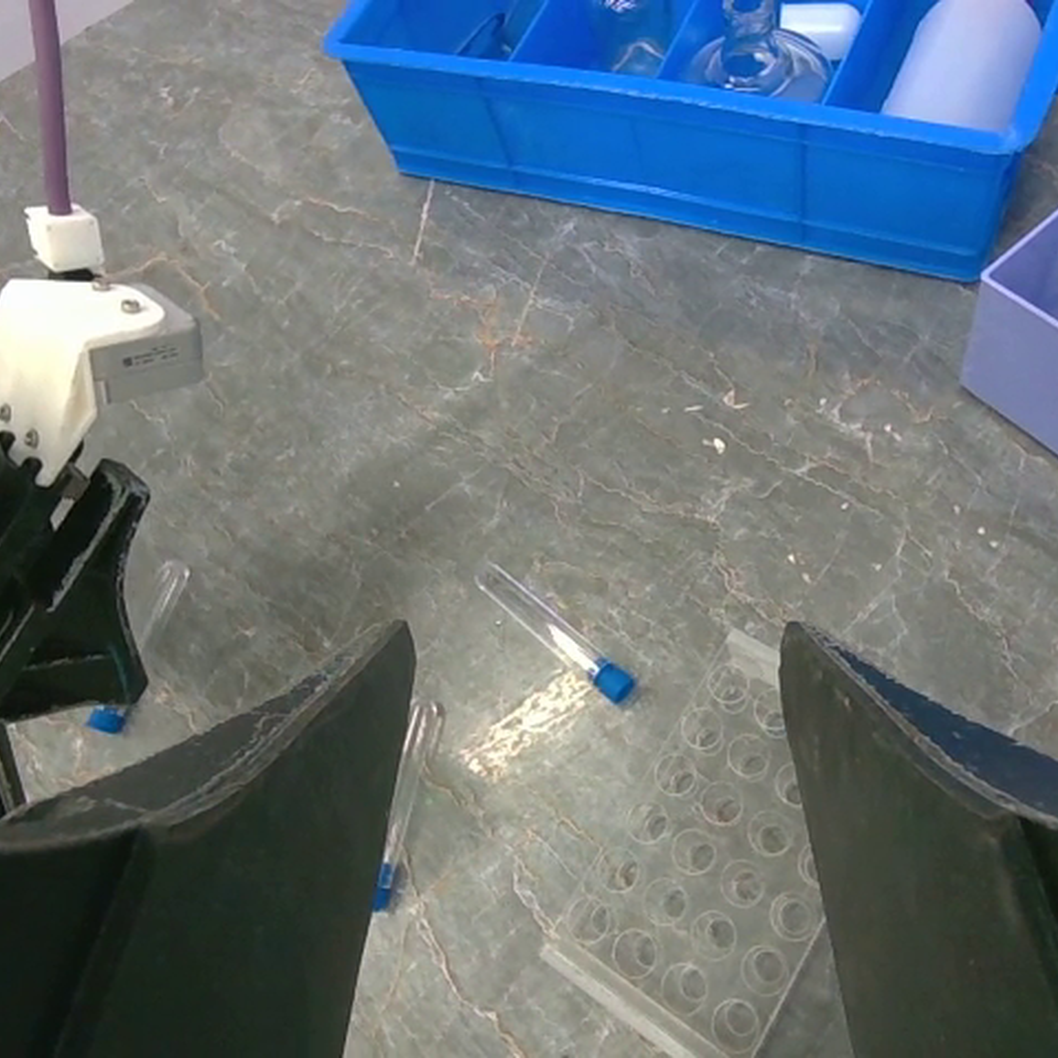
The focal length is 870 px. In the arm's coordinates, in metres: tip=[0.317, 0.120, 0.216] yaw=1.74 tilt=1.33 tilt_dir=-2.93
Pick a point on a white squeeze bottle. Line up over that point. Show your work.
White squeeze bottle: at (966, 67)
Where the gripper would land: (691, 819)
Offset right in the picture ≈ 0.146 m
Offset up in the picture ≈ 0.307 m
Picture right, in the arm's axes = (cos(yaw), sin(yaw)) = (cos(1.74), sin(1.74)) = (-0.168, 0.986)
Picture up, in the arm's axes = (-sin(yaw), cos(yaw)) = (-0.986, -0.168)
Move = offset right × picture right + offset up × picture up = 0.146 × (-0.168, 0.986) + 0.307 × (-0.986, -0.168) = (-0.327, 0.092) m
Goal = tip + move = (0.317, 0.120) + (-0.327, 0.092) = (-0.010, 0.212) m
Length of the move = √((-0.327)² + 0.092²) = 0.340 m
Lined up already (within 0.02 m)? 0.340 ≥ 0.02, so no
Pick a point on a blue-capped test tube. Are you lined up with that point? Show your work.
Blue-capped test tube: at (525, 607)
Where the gripper would land: (691, 819)
Offset right in the picture ≈ -0.067 m
Offset up in the picture ≈ 0.093 m
Picture right, in the arm's axes = (cos(yaw), sin(yaw)) = (cos(1.74), sin(1.74)) = (-0.168, 0.986)
Picture up, in the arm's axes = (-sin(yaw), cos(yaw)) = (-0.986, -0.168)
Move = offset right × picture right + offset up × picture up = -0.067 × (-0.168, 0.986) + 0.093 × (-0.986, -0.168) = (-0.080, -0.082) m
Goal = tip + move = (0.317, 0.120) + (-0.080, -0.082) = (0.237, 0.038) m
Length of the move = √((-0.080)² + (-0.082)²) = 0.115 m
Lined up (within 0.02 m)? 0.115 ≥ 0.02, so no
